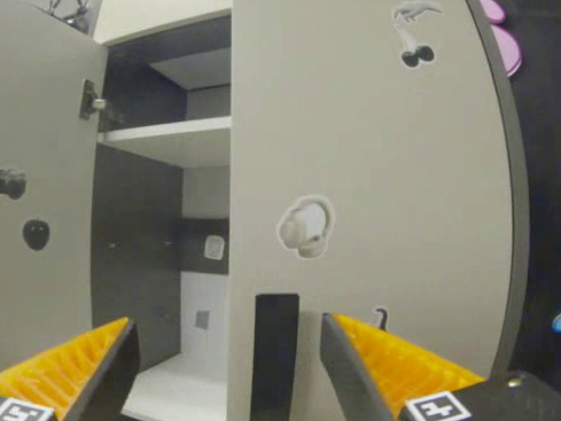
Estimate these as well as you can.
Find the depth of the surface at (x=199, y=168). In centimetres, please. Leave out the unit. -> 70.5
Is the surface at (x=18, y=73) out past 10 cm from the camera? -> Yes
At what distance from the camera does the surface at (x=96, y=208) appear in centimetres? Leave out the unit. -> 46.3
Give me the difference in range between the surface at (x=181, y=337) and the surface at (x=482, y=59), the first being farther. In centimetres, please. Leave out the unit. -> 39.0
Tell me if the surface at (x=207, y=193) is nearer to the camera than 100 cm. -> Yes
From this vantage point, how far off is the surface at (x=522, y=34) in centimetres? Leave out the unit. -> 56.1
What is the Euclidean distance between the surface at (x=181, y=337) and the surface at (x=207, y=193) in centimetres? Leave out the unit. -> 34.1
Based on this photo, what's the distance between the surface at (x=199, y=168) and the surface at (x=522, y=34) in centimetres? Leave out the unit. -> 75.3
